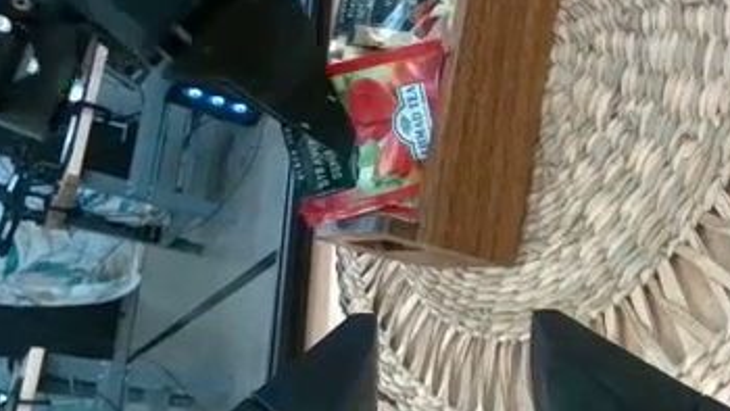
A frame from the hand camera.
Camera distance of the mat seen at (706, 159)? Roughly is fine.
Answer:
22 cm
Could you estimate how far point (685, 165) is from the camera? Roughly is fine.
Answer:
23 cm
Which has the larger distance to the camera, point (633, 243) or point (466, 380)?
Answer:
point (466, 380)
